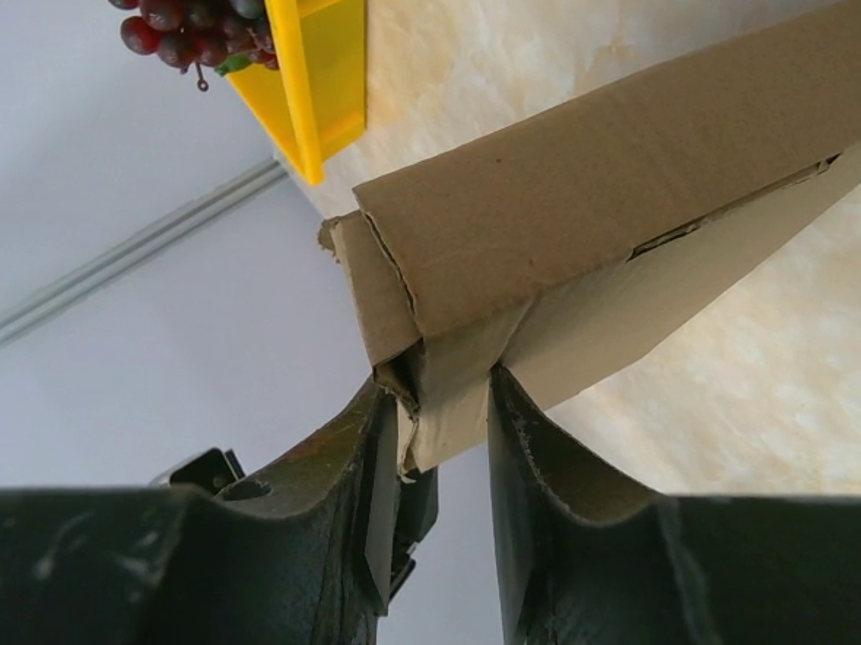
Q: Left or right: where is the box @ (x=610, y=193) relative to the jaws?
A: right
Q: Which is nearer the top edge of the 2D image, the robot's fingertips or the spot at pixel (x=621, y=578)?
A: the robot's fingertips
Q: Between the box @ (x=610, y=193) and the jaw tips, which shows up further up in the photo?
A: the box @ (x=610, y=193)
